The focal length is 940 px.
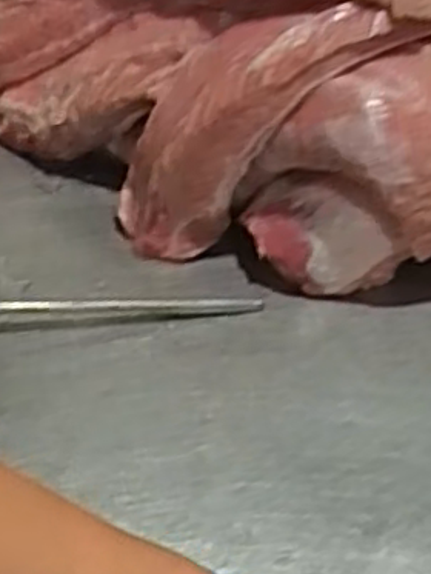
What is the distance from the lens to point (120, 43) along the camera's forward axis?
896mm

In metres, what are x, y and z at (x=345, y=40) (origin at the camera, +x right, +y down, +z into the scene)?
(0.099, -0.190, 0.747)

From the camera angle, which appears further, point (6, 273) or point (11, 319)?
point (6, 273)

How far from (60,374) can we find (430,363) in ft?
0.951

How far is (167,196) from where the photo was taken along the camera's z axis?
2.621ft

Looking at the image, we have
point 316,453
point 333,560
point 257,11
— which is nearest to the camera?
point 333,560

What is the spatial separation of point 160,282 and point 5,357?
15.9cm

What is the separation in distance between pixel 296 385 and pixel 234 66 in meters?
0.257

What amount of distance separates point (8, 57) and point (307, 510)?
531 mm

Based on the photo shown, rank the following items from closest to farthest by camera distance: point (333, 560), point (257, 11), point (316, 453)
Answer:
point (333, 560)
point (316, 453)
point (257, 11)

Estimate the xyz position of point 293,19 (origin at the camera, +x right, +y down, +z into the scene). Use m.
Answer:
(0.060, -0.211, 0.757)

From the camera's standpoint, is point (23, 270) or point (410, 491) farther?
point (23, 270)

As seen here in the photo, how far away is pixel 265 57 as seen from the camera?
0.747 meters

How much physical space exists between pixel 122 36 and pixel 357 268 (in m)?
0.321

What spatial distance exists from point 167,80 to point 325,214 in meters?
0.183

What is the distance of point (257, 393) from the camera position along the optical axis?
730 mm

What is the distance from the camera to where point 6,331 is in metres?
0.745

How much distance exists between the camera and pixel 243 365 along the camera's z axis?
752 millimetres

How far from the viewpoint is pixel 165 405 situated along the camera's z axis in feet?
2.319

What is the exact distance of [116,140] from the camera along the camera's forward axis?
907 millimetres

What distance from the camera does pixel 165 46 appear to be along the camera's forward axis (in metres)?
0.845

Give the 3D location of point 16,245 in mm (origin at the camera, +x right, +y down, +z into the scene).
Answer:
(-180, -38, 837)

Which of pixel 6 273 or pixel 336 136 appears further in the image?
pixel 6 273
